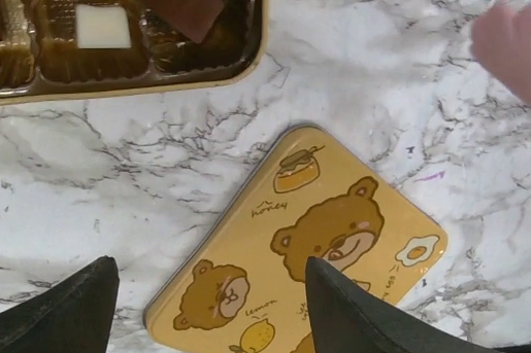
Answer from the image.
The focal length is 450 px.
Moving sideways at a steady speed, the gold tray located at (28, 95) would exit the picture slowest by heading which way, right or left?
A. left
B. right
B. right
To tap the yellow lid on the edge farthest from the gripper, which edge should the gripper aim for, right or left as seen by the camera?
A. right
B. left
A. right
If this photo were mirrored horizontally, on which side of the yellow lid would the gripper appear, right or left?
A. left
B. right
B. right
